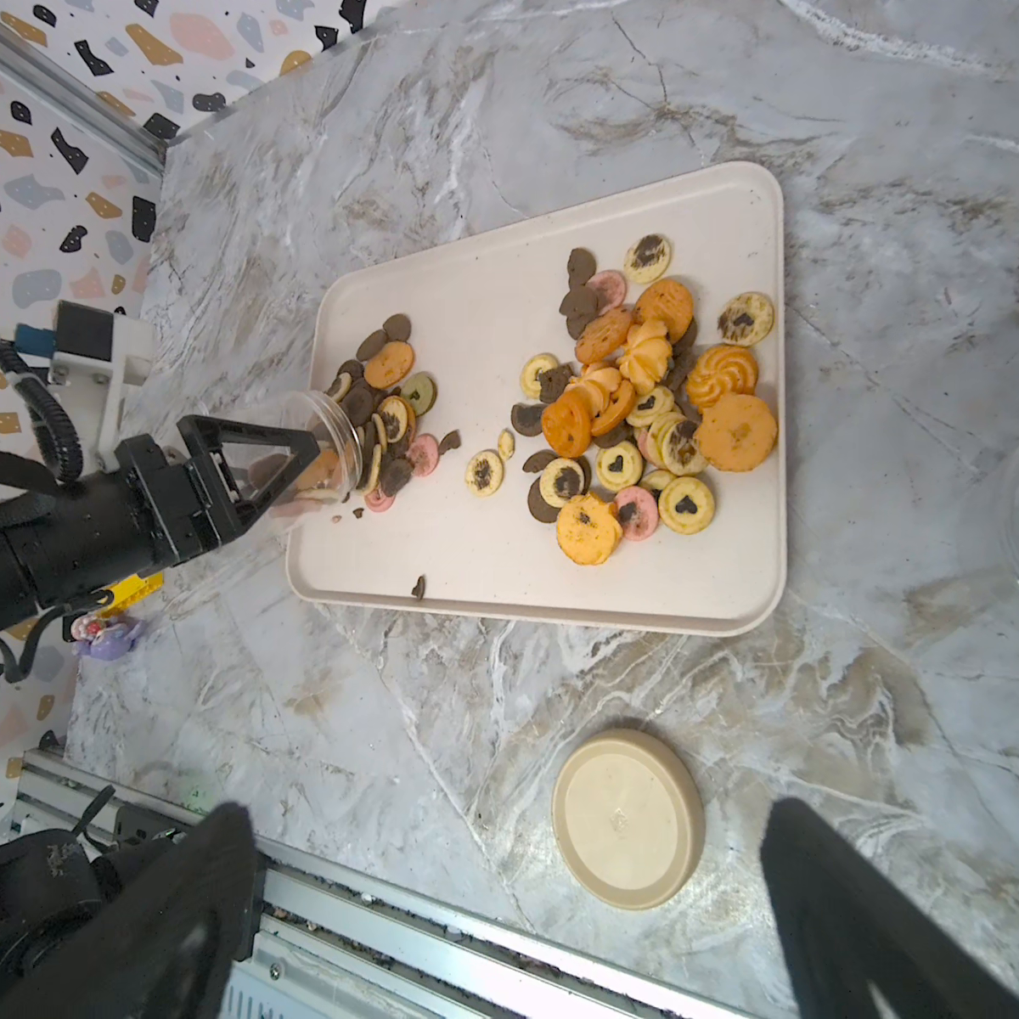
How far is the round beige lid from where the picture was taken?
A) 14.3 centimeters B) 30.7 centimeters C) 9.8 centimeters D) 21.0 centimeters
B

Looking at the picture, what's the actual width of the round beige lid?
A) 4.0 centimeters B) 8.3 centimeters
B

